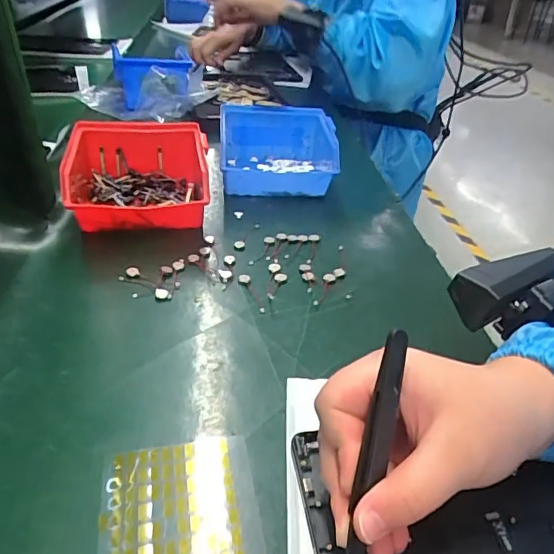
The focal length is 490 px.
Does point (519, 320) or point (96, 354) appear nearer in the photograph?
point (519, 320)

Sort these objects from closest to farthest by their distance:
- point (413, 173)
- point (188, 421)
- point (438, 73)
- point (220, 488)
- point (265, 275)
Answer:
point (220, 488)
point (188, 421)
point (265, 275)
point (438, 73)
point (413, 173)

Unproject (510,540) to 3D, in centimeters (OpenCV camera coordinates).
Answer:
(11.2, 12.6, 23.2)

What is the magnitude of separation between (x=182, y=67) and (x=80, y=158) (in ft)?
0.871

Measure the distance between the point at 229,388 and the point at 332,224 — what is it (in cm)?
23.7

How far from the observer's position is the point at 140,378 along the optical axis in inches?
12.07

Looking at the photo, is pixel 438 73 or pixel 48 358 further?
pixel 438 73

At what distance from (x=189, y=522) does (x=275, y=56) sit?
1.015m

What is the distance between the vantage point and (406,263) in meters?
0.431

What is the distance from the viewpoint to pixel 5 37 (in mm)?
362

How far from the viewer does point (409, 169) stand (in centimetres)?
95.3

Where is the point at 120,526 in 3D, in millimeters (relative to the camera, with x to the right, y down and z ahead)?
(-74, 118, 229)

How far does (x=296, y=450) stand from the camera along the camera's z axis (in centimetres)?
26.2

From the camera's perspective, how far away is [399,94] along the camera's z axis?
0.732 m

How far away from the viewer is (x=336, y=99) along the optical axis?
92.2cm

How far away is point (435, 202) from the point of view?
196.8 cm

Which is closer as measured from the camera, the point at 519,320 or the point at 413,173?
the point at 519,320

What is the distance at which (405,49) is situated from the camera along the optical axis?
27.35 inches

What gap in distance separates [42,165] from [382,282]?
0.312 meters

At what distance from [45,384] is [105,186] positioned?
24.0cm

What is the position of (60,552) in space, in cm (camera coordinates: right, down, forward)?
(-9.8, 12.6, 22.1)

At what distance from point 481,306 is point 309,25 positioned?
564mm

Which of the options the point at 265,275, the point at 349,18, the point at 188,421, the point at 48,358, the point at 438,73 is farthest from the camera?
the point at 438,73
